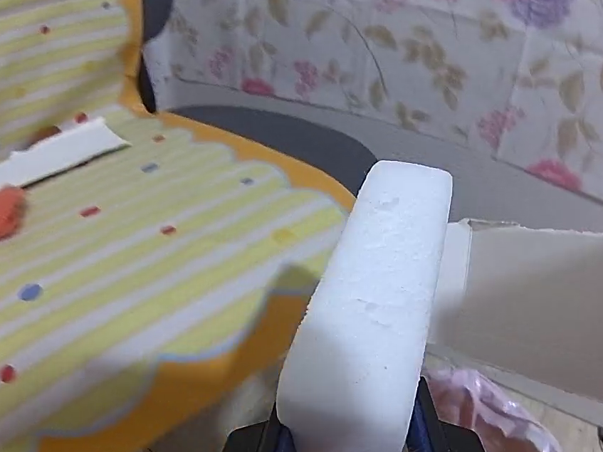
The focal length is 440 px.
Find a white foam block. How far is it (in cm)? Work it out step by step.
Pixel: (352, 366)
Edge pixels: (304, 317), (425, 344)
Span in the image = √((425 − 304)² + (344 − 317)²) = 124 px
Real span ≈ 2.9 cm
Depth = focal length × real span ÷ span in the image = 440 × 2.9 ÷ 124 = 10.3 cm
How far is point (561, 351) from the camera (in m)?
0.19
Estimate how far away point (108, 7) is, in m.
0.38
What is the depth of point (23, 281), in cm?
21.3
